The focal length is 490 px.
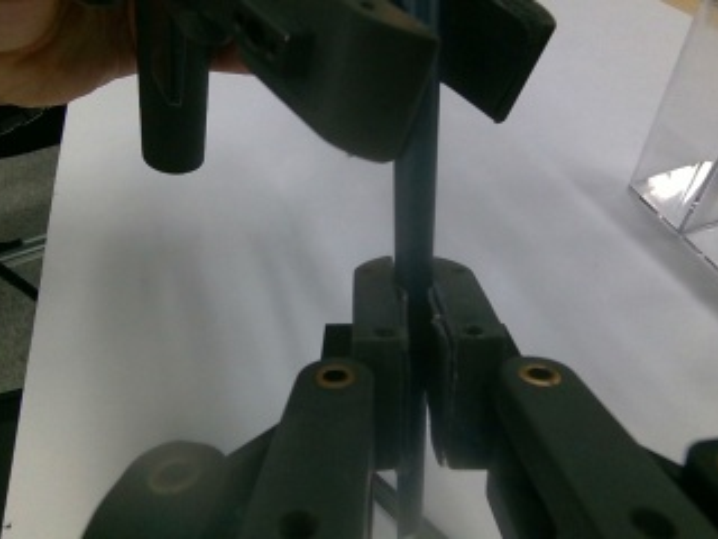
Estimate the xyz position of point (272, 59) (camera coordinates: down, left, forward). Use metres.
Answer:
(-0.036, 0.015, 0.083)

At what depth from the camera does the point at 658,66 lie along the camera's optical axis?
13.51 inches

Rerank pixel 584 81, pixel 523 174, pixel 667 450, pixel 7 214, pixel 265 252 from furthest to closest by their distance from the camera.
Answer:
pixel 7 214 → pixel 584 81 → pixel 523 174 → pixel 265 252 → pixel 667 450

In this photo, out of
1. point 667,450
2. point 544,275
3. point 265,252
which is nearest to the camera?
point 667,450

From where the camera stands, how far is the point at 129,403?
0.690 feet

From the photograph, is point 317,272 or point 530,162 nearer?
point 317,272

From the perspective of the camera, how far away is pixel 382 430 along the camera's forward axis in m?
0.076

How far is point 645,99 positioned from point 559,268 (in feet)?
0.550

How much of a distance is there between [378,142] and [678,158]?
0.208 metres

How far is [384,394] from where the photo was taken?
0.075 metres

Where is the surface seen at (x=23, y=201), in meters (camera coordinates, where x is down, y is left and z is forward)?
(-0.208, 1.019, 1.489)

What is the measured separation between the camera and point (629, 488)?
0.049m

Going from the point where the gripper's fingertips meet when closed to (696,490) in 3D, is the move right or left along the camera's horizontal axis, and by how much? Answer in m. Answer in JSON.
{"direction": "right", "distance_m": 0.026}

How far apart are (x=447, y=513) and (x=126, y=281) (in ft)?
0.633

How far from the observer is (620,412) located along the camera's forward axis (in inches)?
7.29

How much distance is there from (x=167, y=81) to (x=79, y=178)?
7.75 inches

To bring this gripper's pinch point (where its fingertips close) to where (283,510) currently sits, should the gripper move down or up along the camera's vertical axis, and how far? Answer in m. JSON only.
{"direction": "down", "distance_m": 0.017}

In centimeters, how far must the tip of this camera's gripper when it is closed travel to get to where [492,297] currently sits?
12.6

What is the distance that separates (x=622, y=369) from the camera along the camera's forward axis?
197 mm

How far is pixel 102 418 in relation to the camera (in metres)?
0.207

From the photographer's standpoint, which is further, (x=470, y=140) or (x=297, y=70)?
(x=470, y=140)

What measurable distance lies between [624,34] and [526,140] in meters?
0.167

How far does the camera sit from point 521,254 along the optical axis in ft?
0.795

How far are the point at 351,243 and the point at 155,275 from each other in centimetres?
10.4

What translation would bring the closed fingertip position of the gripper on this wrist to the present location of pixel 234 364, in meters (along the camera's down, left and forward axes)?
(0.036, 0.066, 0.105)

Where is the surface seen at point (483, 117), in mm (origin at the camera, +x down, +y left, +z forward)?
(-101, -83, 322)
